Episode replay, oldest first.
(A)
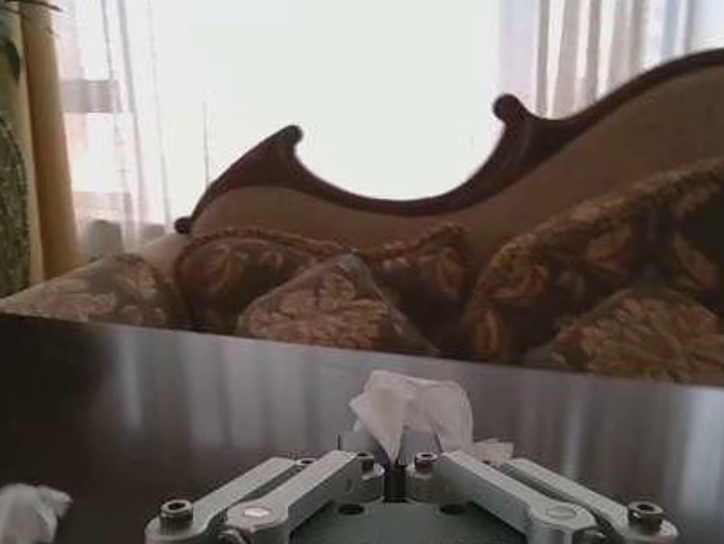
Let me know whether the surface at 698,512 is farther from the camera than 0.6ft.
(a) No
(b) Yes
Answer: (b) Yes
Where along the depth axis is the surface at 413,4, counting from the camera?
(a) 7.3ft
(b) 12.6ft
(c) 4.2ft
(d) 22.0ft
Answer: (a) 7.3ft
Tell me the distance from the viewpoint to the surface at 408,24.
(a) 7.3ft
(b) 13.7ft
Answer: (a) 7.3ft
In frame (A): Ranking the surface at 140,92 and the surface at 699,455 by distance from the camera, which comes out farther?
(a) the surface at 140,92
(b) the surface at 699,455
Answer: (a) the surface at 140,92
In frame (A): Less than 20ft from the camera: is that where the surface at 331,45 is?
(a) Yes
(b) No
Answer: (a) Yes
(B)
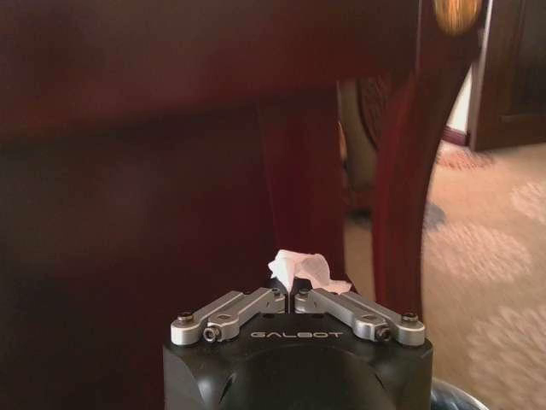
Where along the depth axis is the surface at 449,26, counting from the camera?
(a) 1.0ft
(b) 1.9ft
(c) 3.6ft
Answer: (a) 1.0ft
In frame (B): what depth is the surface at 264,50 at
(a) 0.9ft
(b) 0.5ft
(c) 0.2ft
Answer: (a) 0.9ft
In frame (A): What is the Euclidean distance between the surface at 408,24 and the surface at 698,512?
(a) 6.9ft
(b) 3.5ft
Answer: (a) 6.9ft
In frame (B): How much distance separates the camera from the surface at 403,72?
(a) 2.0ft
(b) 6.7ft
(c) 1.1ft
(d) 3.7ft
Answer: (c) 1.1ft
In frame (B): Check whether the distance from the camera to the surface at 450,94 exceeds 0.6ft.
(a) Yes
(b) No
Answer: (a) Yes
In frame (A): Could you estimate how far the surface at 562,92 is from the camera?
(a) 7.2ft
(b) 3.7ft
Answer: (a) 7.2ft
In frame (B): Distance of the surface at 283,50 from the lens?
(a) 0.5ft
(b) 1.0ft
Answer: (b) 1.0ft
